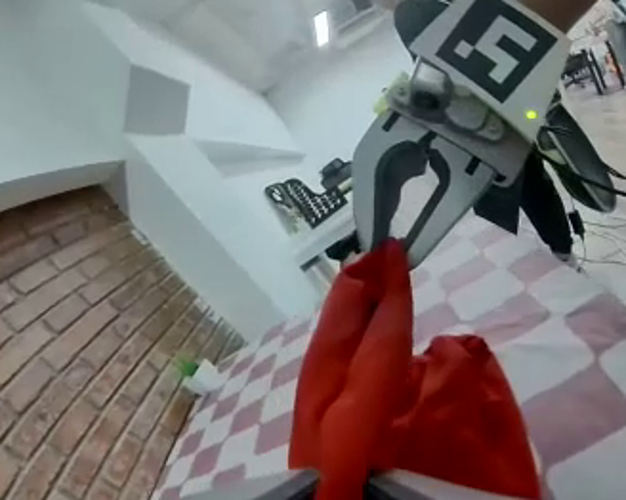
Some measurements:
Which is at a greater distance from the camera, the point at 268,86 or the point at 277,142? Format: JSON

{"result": "point at 268,86"}

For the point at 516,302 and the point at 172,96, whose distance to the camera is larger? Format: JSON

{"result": "point at 172,96"}

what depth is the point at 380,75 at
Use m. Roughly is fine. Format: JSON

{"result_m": 5.28}

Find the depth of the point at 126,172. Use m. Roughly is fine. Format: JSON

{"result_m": 0.88}

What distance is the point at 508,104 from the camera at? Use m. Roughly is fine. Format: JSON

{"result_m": 0.14}

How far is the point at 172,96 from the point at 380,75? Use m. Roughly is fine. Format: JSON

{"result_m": 5.34}

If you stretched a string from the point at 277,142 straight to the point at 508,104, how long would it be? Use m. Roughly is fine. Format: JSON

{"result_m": 3.77}

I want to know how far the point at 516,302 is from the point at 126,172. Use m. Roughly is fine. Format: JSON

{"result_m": 1.07}

